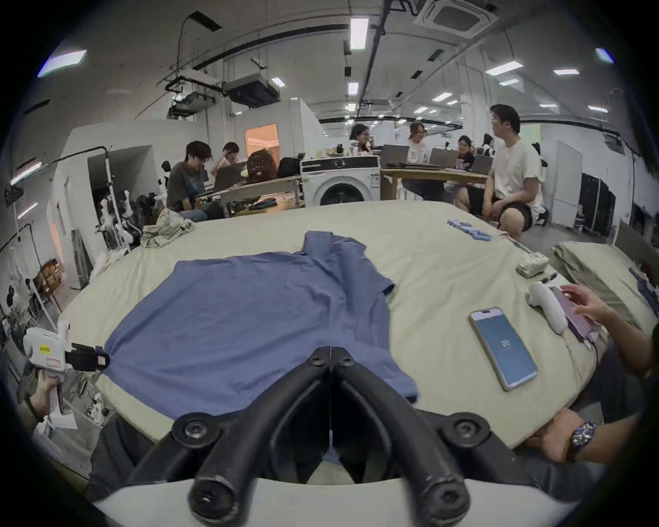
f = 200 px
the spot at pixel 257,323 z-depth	12 inches
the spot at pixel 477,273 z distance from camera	14 inches
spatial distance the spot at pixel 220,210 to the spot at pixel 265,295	70 inches
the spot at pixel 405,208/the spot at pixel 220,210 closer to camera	the spot at pixel 405,208
